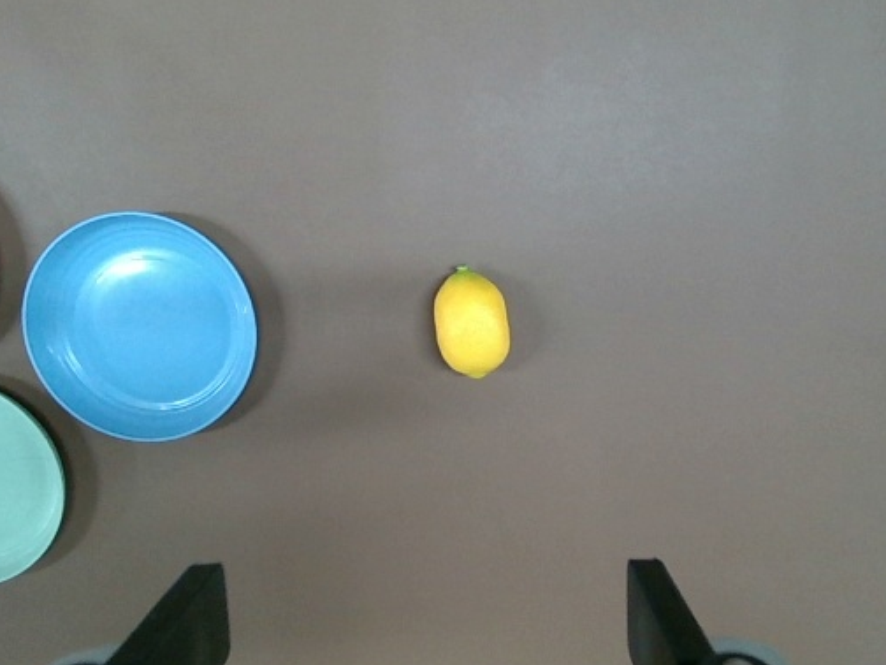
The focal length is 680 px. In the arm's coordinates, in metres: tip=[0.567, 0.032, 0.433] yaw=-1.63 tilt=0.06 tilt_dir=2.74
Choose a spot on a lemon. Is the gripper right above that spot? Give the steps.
Lemon: at (472, 319)
Going straight down, the gripper lands at: (464, 317)
Gap right in the image ≈ 0.005 m
Gap up in the image ≈ -0.002 m
Image right, in the arm's axes = (cos(yaw), sin(yaw)) = (cos(-1.63), sin(-1.63)) = (-0.059, -0.998)
Image up, in the arm's axes = (-sin(yaw), cos(yaw)) = (0.998, -0.059)
Move = gap right × image right + gap up × image up = 0.005 × (-0.059, -0.998) + (-0.002) × (0.998, -0.059) = (-0.002, -0.005) m
Target = tip + move = (0.567, 0.032) + (-0.002, -0.005) = (0.565, 0.027) m
Distance to move = √((-0.002)² + (-0.005)²) = 0.005 m
Lined up (within 0.02 m)? 0.005 < 0.02, so yes
